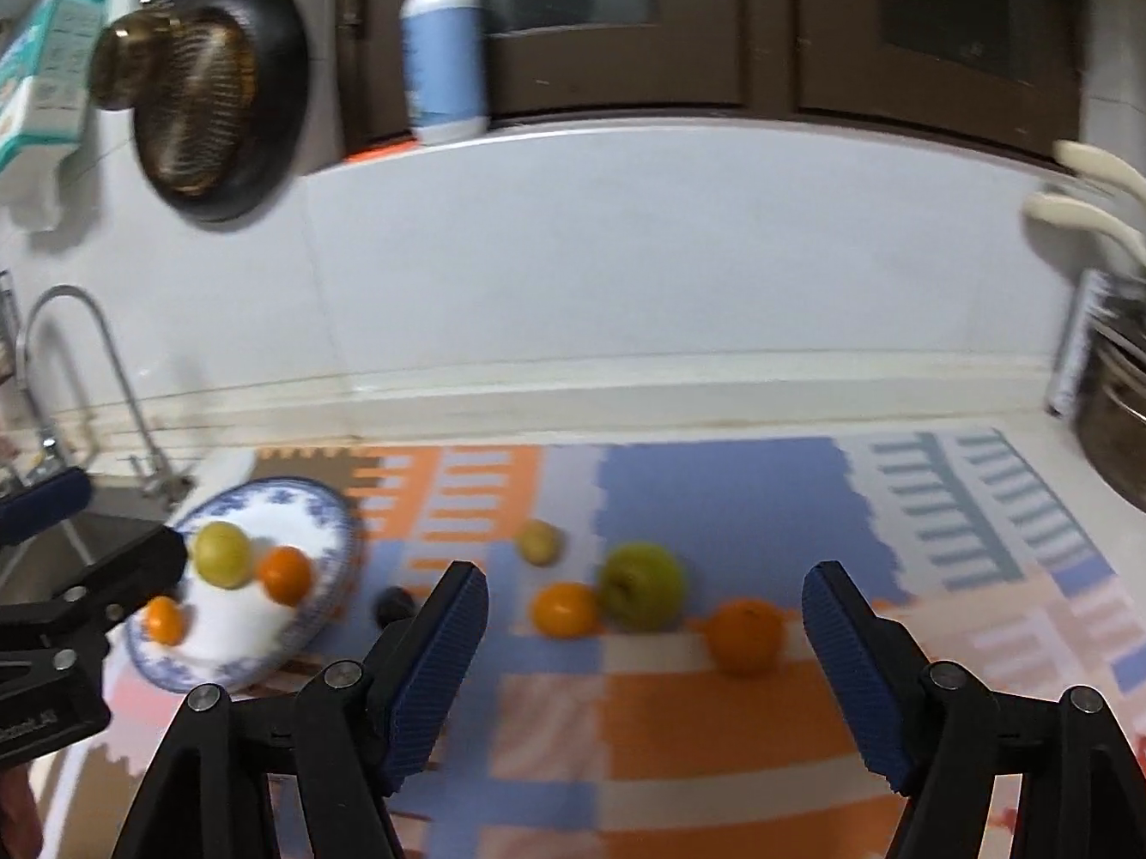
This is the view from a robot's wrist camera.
Looking at the picture, what's the actual width of the green apple at pixel (639,577) in cm? Number only.
4.5
